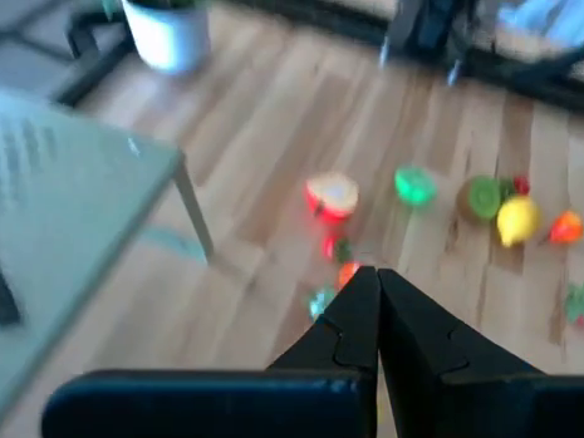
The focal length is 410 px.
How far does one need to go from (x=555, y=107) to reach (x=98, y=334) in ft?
2.096

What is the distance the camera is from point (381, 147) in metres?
0.495

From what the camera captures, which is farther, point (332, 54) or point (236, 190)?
point (332, 54)

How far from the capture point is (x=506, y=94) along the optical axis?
567 millimetres

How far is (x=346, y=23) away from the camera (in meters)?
0.601

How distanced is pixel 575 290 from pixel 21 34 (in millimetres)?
2341

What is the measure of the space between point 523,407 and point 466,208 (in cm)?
42.7

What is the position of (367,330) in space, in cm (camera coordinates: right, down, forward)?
(1.3, 2.0, 7.0)

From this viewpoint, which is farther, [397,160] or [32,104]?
[397,160]

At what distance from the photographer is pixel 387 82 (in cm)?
56.3

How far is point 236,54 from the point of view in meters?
0.574

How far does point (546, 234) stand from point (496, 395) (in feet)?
1.579

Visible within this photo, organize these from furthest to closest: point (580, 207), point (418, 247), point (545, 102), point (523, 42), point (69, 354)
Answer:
point (523, 42)
point (545, 102)
point (580, 207)
point (418, 247)
point (69, 354)

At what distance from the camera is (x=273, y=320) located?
1.224 ft

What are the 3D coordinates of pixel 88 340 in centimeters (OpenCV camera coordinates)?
(-16.9, 10.2, 35.7)

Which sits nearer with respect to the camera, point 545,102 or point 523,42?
point 545,102

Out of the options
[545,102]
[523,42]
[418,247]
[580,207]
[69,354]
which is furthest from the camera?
[523,42]

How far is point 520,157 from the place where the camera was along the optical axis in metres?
0.501

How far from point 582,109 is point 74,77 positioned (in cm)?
67.9

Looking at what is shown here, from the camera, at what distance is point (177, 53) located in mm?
515

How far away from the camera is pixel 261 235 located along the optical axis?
0.420 m

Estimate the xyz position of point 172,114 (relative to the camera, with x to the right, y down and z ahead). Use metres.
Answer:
(-0.141, -0.125, 0.505)

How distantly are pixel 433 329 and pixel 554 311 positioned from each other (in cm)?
40.8
